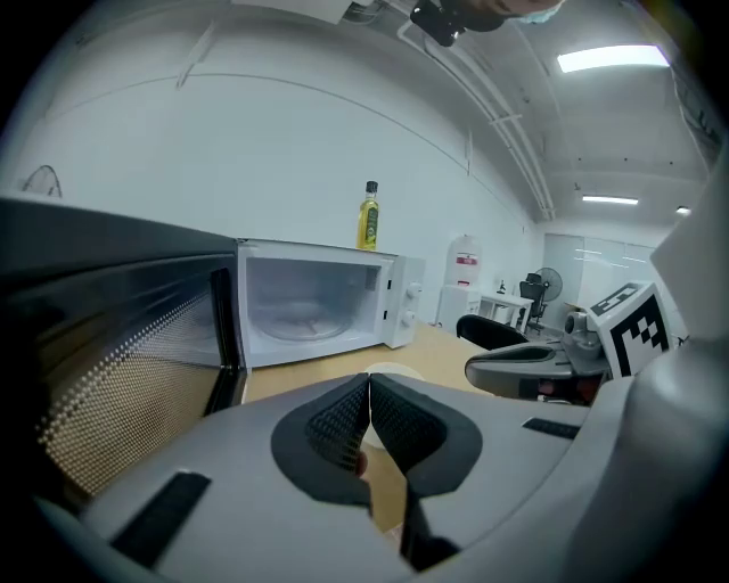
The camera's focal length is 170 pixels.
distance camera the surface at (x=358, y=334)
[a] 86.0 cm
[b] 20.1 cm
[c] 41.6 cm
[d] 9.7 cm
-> c
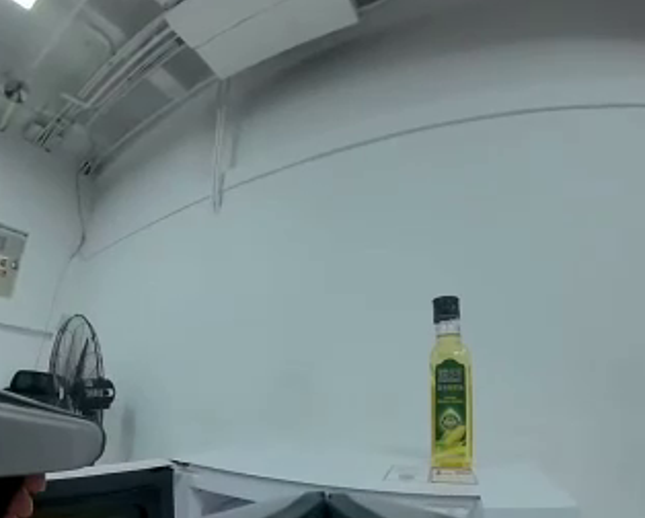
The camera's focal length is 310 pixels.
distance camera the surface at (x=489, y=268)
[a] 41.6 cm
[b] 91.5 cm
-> b
